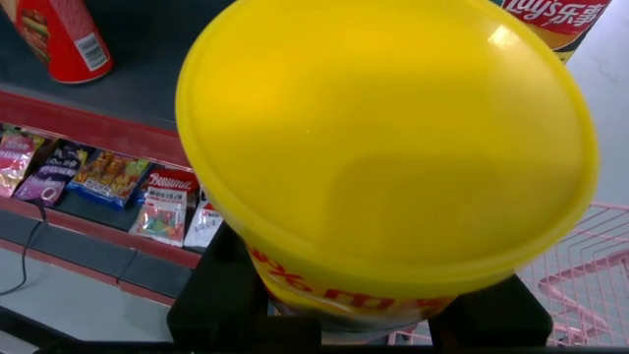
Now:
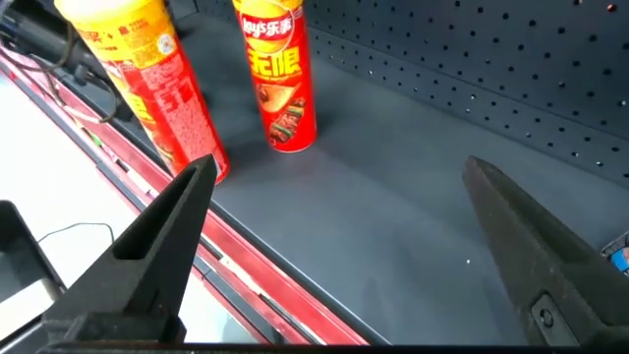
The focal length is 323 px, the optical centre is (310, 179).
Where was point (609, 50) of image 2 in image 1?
out of view
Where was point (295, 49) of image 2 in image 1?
out of view
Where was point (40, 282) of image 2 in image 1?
out of view
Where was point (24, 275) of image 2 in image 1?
out of view
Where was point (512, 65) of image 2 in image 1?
out of view
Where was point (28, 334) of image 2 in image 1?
out of view
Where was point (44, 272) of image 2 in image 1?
out of view
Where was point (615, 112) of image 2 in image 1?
out of view
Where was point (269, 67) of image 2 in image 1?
out of view
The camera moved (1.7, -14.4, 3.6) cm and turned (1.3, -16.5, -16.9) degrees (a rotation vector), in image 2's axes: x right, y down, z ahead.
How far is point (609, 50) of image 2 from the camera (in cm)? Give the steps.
Match in image 1: out of view, so can't triangulate
Estimated depth ~ 27.7 cm
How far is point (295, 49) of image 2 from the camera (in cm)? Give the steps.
Match in image 1: out of view, so can't triangulate
Estimated depth ~ 28.8 cm
